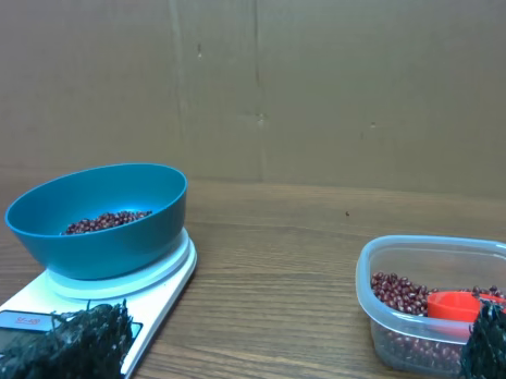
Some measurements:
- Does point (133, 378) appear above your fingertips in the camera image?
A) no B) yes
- A) no
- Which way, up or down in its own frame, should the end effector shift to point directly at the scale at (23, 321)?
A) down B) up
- A) down
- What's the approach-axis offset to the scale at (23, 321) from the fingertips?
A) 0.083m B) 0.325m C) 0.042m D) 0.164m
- D) 0.164m
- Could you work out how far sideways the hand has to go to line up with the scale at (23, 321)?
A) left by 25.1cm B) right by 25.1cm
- A) left by 25.1cm
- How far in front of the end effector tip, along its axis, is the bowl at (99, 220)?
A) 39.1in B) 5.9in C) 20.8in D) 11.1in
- D) 11.1in
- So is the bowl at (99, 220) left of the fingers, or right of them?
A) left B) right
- A) left
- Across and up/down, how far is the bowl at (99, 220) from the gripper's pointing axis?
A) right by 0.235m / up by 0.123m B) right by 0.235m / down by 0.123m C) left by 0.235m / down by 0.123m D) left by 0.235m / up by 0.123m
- C) left by 0.235m / down by 0.123m
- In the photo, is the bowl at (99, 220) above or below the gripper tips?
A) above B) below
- A) above
